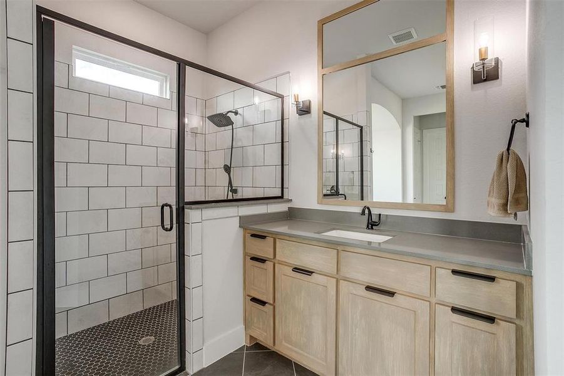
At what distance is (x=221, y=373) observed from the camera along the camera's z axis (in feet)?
5.90

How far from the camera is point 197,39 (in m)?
3.23

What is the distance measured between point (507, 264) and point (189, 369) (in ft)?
6.16

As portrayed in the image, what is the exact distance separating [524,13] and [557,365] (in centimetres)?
170

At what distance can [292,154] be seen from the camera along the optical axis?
8.18 feet

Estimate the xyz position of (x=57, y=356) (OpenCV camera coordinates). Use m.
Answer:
(-1.13, 0.85, 1.40)

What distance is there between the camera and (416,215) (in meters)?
1.82

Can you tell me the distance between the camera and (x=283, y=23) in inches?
101

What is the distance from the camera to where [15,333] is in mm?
1208

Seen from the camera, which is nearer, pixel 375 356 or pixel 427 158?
pixel 375 356

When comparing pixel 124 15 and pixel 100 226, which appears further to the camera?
pixel 124 15

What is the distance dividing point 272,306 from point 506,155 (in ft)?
5.22

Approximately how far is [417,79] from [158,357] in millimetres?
2441

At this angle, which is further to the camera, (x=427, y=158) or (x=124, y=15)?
(x=124, y=15)

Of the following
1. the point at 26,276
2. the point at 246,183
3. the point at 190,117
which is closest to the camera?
the point at 26,276

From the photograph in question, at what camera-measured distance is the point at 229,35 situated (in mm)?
3061

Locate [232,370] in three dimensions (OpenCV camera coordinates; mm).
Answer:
(-325, 1198, 1821)

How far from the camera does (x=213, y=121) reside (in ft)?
6.48

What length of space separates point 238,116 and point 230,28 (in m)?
1.50

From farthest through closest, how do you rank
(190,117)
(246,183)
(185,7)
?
1. (185,7)
2. (246,183)
3. (190,117)

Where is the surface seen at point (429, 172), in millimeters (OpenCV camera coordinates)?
(939, -98, 1771)

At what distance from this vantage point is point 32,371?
128 centimetres

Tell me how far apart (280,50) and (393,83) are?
1181mm
